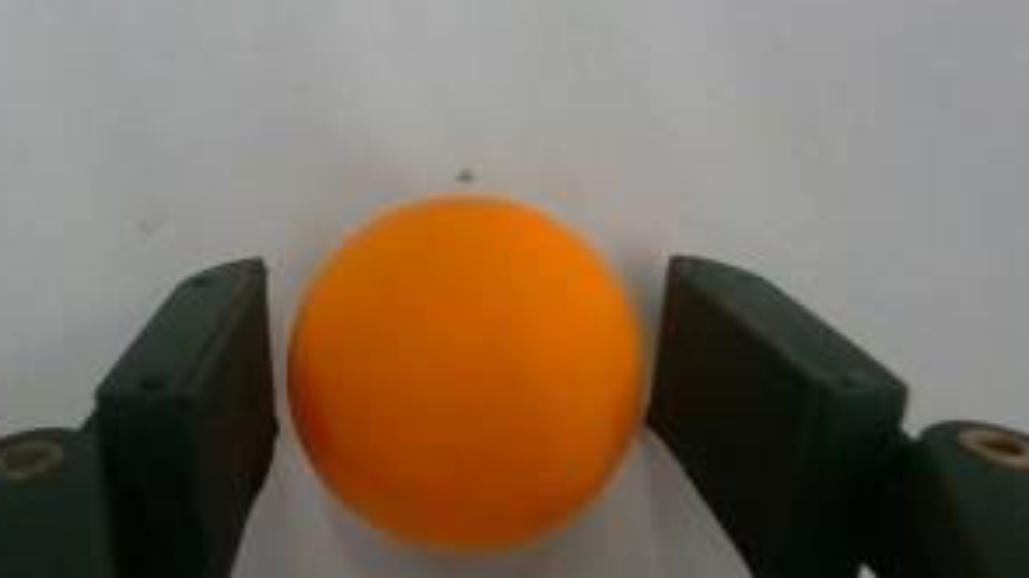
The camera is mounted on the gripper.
- camera to the orange ball at <467, 373> distance pls
Answer in cm. No need to be exact. Answer in a sentence.
- From the viewpoint of this photo, the orange ball at <467, 373> is 8 cm away.
- would the orange ball at <467, 373> be more than 2.5 cm across
Return a boolean.
- true
